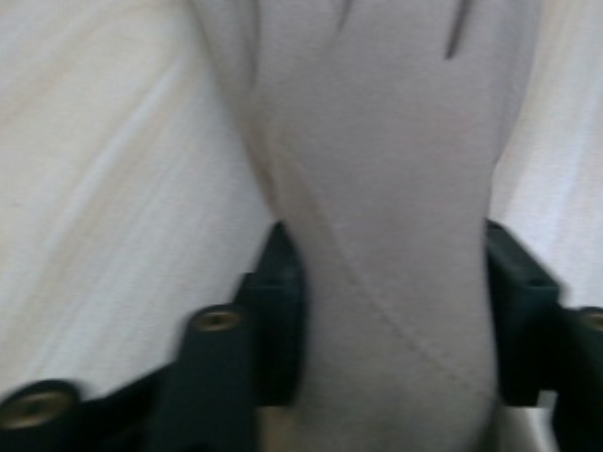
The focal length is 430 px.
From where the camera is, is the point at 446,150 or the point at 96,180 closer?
the point at 446,150

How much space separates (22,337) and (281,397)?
0.07 metres

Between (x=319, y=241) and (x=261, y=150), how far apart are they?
37mm

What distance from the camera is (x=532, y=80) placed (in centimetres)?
13.1

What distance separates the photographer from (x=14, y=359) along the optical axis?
113 millimetres

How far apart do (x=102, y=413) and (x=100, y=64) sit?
0.365 feet

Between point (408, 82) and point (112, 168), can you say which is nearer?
point (408, 82)

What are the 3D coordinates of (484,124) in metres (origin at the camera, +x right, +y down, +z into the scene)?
(0.041, -0.023, 0.093)

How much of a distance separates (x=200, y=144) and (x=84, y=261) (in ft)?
0.14

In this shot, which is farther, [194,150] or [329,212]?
[194,150]

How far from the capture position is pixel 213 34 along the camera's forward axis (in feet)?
0.41

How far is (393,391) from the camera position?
0.244 feet

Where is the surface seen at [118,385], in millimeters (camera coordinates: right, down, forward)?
(-44, 39, 110)

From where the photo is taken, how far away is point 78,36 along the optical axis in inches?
5.57

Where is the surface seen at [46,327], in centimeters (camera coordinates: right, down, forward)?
(-6.3, 2.5, 11.5)

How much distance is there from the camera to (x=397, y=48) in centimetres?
9.6

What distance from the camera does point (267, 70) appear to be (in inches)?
4.03

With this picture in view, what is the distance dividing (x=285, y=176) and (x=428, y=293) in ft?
0.12

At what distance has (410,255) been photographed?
0.08m

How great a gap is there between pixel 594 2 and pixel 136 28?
0.506 feet

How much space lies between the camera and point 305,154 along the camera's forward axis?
0.09 metres
